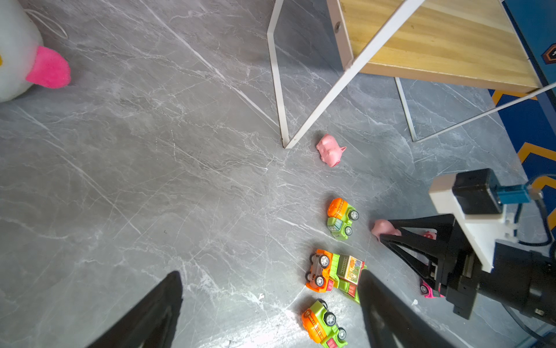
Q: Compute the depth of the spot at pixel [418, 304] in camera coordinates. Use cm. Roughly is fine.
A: 30 centimetres
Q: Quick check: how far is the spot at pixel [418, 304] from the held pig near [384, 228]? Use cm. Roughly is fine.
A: 13 centimetres
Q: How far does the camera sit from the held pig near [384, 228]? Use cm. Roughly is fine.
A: 30 centimetres
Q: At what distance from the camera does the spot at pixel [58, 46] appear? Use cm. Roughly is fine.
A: 24 centimetres
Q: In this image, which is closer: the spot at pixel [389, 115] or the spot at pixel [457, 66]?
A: The spot at pixel [457, 66]
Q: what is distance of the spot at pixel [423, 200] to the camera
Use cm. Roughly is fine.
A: 36 centimetres
